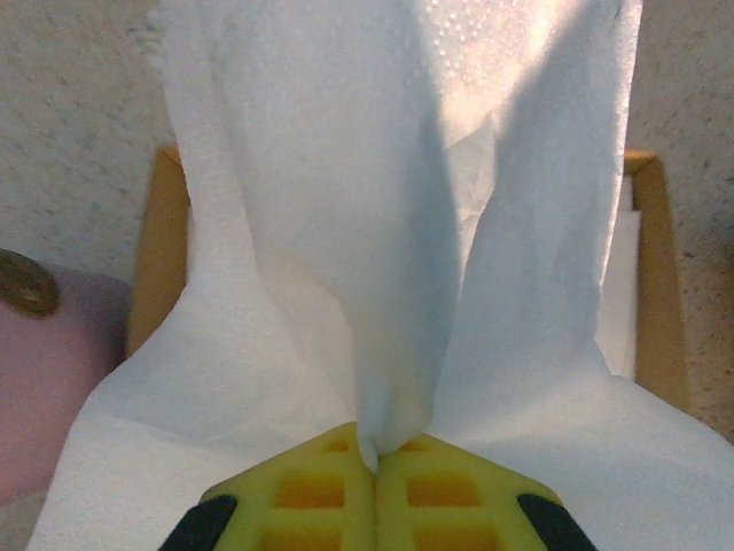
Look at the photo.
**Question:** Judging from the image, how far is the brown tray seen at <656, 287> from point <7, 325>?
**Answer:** As the crow flies, the brown tray seen at <656, 287> to point <7, 325> is 23.8 centimeters.

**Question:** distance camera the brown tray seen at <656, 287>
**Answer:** The z-distance from the camera to the brown tray seen at <656, 287> is 18.2 centimeters.

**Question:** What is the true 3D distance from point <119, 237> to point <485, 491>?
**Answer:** A string stretched from point <119, 237> to point <485, 491> would measure 24.9 centimeters.

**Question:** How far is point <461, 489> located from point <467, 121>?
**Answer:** The 3D distance between point <461, 489> and point <467, 121> comes to 10.8 centimeters.

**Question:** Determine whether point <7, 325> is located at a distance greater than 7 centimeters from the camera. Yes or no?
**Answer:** yes

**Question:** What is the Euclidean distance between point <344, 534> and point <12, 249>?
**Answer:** Point <344, 534> and point <12, 249> sit about 28.6 centimeters from each other.

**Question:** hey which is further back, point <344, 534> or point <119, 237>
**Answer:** Seen from the camera, of point <344, 534> and point <119, 237> the further one is point <119, 237>.

